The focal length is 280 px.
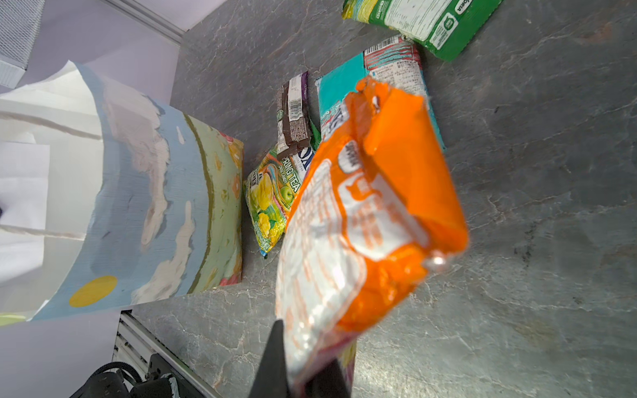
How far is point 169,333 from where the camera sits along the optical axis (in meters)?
0.53

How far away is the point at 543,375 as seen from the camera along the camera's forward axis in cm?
21.6

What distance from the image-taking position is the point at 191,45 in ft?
2.22

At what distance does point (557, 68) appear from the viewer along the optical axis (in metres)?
0.23

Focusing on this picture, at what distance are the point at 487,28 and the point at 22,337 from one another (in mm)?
920

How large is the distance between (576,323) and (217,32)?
0.71 meters

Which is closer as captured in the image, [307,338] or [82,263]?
[307,338]

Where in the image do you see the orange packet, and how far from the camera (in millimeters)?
[367,204], 63 millimeters

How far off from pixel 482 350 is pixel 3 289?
430 millimetres

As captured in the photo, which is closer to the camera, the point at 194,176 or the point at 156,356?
the point at 194,176

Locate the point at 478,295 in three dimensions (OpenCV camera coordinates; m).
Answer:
(0.129, 0.072, 0.242)

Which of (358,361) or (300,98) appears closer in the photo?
(358,361)

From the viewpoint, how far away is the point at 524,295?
226 mm

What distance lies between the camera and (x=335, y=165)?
74 mm

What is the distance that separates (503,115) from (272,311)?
32.9 cm

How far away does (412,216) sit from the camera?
0.191 feet

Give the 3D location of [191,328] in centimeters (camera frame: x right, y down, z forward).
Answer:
(-22.6, 21.3, 48.9)

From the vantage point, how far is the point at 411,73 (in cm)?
27.2

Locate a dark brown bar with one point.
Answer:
(294, 115)
